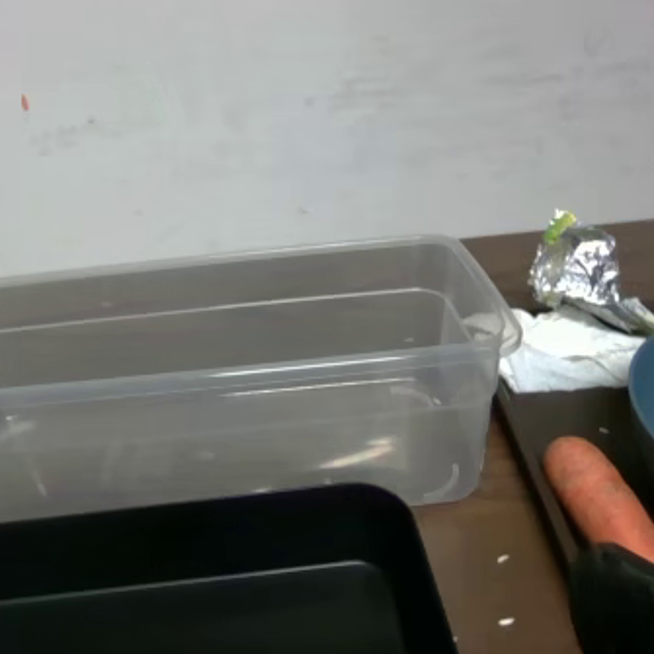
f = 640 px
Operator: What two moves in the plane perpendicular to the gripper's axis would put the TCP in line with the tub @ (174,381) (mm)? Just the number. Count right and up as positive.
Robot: [-42, -56]
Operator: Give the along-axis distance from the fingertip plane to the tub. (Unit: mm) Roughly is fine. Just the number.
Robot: 162
